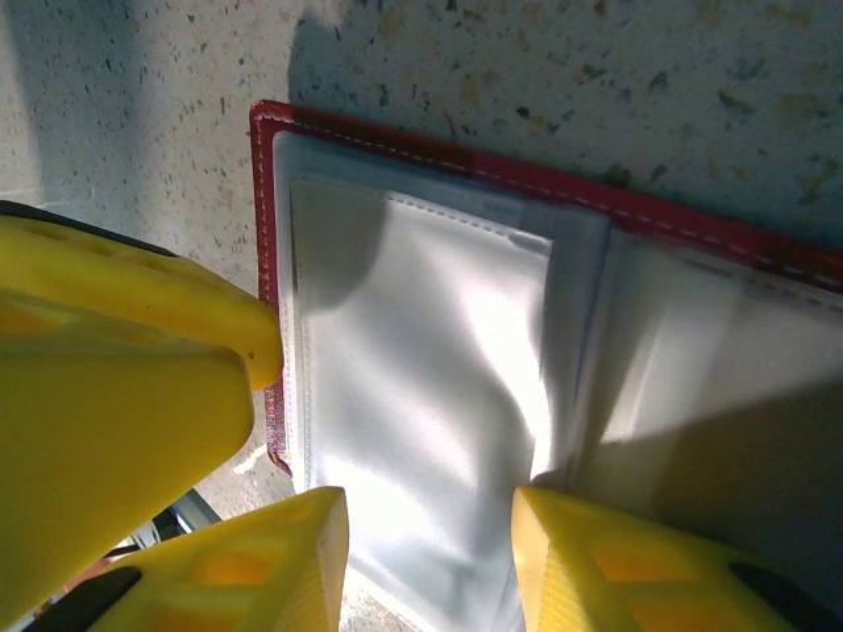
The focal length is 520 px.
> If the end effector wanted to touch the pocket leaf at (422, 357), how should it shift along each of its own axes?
0.2 cm left, then 2.4 cm up, then 1.5 cm forward
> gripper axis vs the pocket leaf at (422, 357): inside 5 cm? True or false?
true
